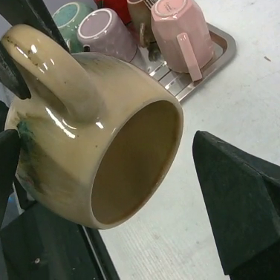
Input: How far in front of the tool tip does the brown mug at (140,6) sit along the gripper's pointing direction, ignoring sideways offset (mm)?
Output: 363 millimetres
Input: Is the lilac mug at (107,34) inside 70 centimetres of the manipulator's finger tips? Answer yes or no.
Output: Yes
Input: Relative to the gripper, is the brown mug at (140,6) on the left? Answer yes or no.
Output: No
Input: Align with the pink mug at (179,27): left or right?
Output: Right
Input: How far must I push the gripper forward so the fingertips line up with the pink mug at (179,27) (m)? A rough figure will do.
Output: 0.26 metres
